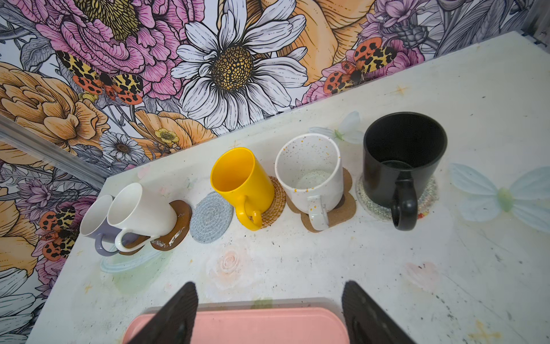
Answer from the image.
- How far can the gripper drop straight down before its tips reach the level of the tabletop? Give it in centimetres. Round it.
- 21 centimeters
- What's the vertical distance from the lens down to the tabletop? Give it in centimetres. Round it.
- 31 centimeters
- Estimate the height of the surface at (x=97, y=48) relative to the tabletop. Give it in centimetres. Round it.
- 26 centimeters
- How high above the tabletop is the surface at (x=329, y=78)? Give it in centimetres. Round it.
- 2 centimeters
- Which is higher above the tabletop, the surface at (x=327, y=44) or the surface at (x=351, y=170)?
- the surface at (x=327, y=44)
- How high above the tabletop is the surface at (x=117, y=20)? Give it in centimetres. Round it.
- 28 centimeters
